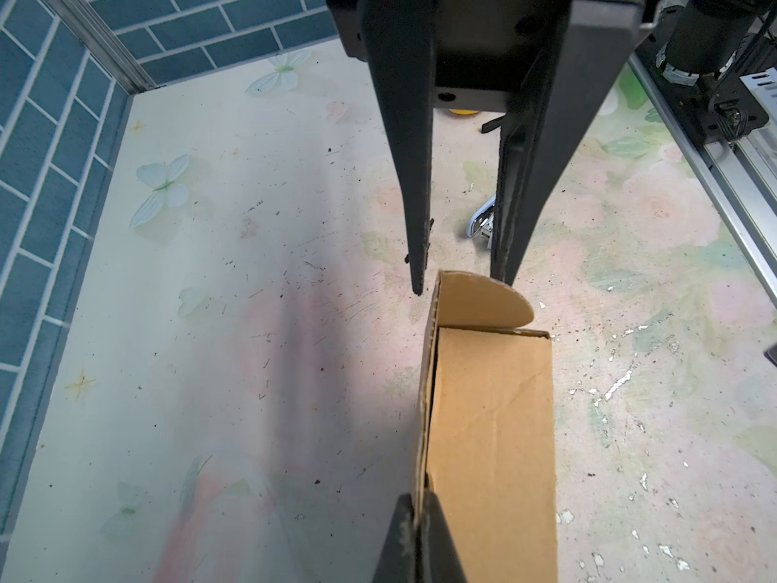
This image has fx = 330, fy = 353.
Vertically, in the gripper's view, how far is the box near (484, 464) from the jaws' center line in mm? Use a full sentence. Aligning the fingers with the box near (484, 464), as seen in the wrist camera, takes a vertical move of 2 mm up.
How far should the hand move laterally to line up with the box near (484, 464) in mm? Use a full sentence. The sideways correction needed to align the end effector with the box near (484, 464) is 23 mm to the right.
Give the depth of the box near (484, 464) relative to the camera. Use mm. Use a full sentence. Measured from the camera, the box near (484, 464) is 104 mm away.
